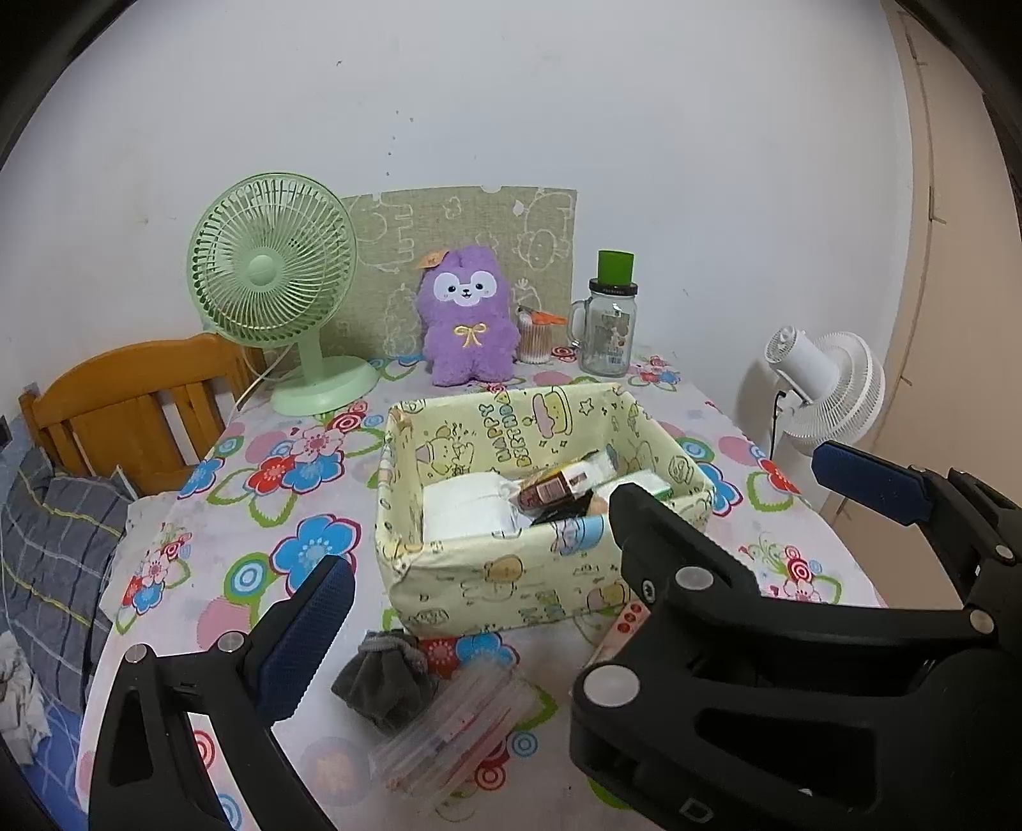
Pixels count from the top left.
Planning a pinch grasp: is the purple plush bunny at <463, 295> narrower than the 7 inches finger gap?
Yes.
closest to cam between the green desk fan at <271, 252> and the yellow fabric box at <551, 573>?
yellow fabric box
